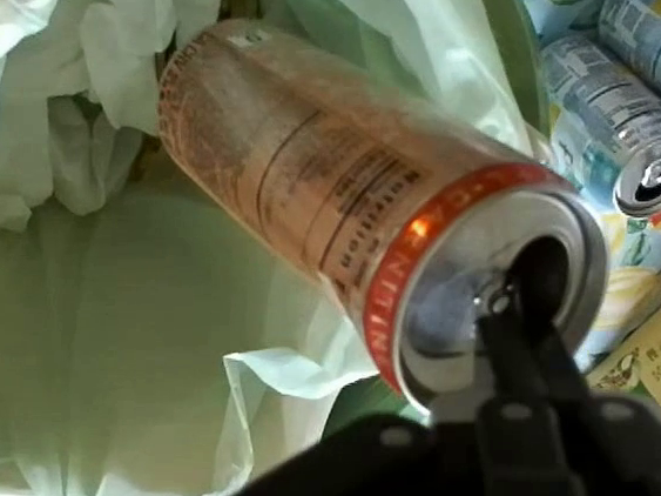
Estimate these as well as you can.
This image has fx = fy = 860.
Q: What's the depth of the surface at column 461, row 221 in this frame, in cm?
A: 16.2cm
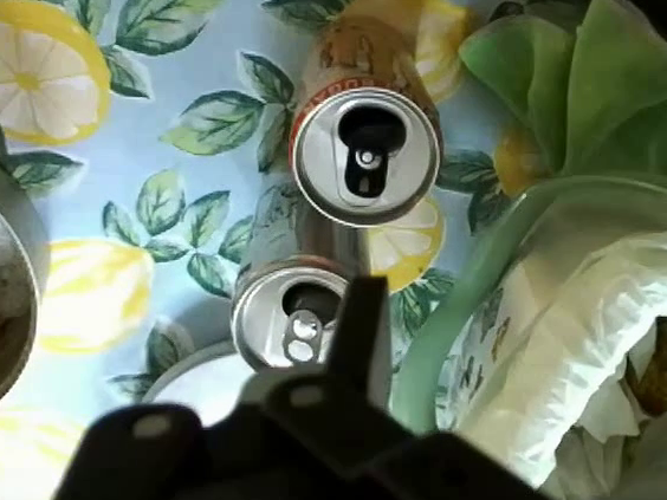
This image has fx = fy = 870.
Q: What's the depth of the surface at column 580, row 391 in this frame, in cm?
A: 29.3cm
